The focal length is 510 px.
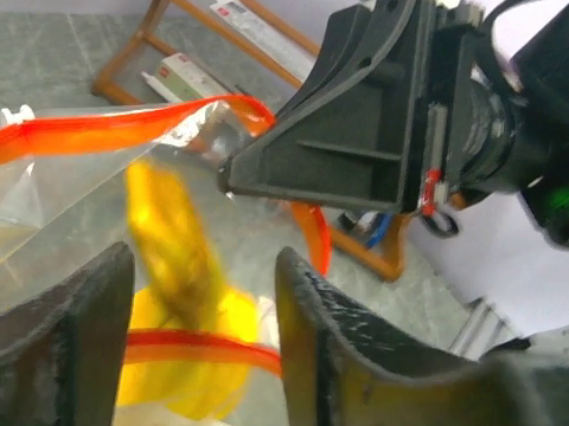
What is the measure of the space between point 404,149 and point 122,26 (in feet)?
2.219

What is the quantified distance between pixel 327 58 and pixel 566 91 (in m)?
0.121

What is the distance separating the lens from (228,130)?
20.8 centimetres

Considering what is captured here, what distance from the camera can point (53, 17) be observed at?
0.683 meters

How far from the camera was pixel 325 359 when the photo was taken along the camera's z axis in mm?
78

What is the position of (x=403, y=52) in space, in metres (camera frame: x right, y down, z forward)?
(0.053, -0.072, 0.233)

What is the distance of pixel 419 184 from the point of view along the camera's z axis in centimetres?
23.0

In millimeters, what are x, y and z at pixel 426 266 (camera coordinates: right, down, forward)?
(226, 86, 865)

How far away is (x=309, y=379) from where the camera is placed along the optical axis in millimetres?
90

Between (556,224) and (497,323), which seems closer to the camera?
(556,224)

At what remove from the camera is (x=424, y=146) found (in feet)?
0.754

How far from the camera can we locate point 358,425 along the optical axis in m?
0.061

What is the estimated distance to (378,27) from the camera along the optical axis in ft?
0.764

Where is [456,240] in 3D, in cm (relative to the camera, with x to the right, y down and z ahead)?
(28.7, 4.6, 90.4)

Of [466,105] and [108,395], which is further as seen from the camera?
[466,105]

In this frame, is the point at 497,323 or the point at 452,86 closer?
the point at 452,86

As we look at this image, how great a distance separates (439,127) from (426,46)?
37mm

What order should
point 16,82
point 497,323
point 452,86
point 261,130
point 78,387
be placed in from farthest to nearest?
point 497,323 > point 16,82 > point 452,86 > point 261,130 > point 78,387

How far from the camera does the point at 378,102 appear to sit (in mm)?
236

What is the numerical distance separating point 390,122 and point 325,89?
3.4 cm

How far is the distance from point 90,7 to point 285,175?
2.203 feet

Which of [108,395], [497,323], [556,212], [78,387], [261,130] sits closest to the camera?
[78,387]

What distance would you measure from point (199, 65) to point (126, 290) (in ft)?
2.119
